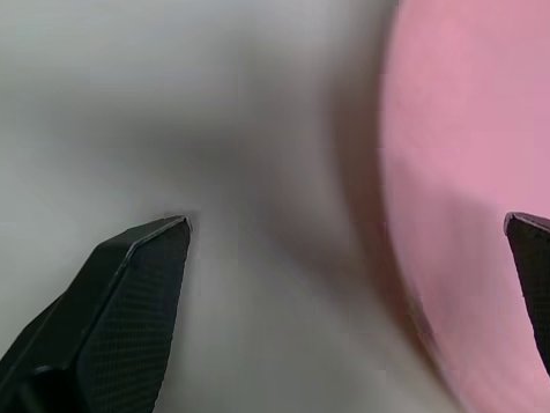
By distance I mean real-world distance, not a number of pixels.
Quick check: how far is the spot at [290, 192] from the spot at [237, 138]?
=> 2.0 centimetres
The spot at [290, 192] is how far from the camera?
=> 11.9 centimetres
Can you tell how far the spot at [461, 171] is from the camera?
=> 11.6 centimetres
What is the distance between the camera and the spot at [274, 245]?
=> 11.5 centimetres
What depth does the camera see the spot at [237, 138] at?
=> 12.0 centimetres
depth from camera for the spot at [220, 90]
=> 12.2 centimetres
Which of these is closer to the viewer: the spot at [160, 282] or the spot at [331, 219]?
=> the spot at [160, 282]
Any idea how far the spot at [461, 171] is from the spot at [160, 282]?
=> 8.0 centimetres
